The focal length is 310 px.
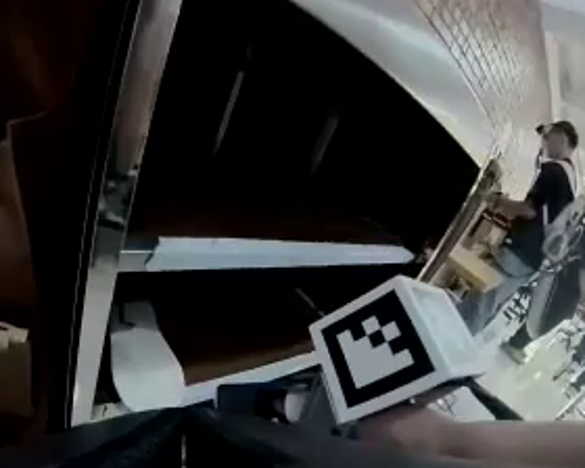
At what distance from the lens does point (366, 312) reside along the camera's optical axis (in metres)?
0.197

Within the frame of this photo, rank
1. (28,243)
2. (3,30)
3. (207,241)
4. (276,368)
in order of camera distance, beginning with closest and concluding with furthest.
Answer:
(3,30)
(28,243)
(207,241)
(276,368)

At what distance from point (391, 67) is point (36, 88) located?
31.4 centimetres

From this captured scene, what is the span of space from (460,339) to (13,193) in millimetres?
283

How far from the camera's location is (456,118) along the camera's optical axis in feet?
1.564

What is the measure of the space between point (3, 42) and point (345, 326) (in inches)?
10.66

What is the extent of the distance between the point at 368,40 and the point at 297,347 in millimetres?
649

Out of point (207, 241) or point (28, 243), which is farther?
point (207, 241)

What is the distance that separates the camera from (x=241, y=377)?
581mm

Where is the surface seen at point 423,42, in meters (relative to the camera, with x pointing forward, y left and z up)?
(0.334, -0.152, 0.205)

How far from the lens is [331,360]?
0.194 metres

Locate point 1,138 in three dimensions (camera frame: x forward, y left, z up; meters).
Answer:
(0.139, 0.174, 0.067)

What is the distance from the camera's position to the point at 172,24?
16.5cm

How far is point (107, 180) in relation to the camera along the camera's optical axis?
182mm

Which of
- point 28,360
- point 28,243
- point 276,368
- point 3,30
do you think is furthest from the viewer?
point 276,368

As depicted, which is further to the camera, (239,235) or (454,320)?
(239,235)

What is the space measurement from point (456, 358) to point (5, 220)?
10.79 inches

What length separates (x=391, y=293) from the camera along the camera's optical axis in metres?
0.194

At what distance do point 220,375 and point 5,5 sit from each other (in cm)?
60.1

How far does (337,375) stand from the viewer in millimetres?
188

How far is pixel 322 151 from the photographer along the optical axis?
0.930 metres

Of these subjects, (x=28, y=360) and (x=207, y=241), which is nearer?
(x=28, y=360)

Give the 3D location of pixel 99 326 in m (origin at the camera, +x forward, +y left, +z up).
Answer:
(0.233, 0.166, -0.082)
